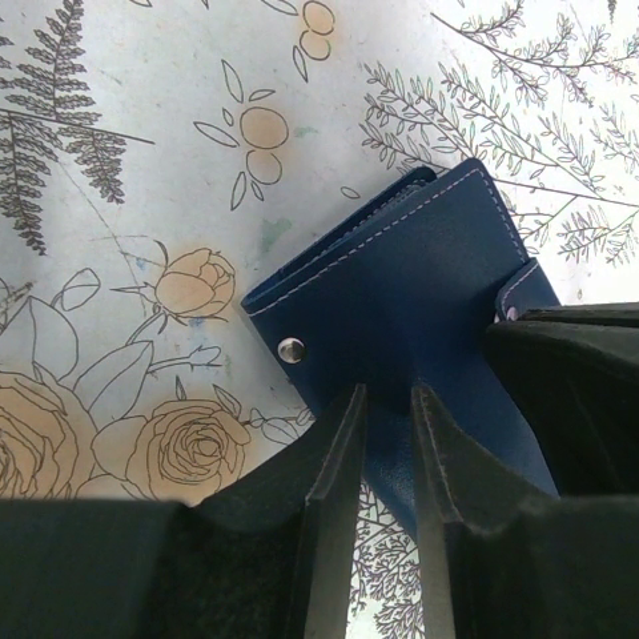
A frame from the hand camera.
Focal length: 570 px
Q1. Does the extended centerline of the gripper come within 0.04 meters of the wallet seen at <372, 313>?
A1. yep

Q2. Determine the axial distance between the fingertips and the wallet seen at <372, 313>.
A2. 0.6 inches.

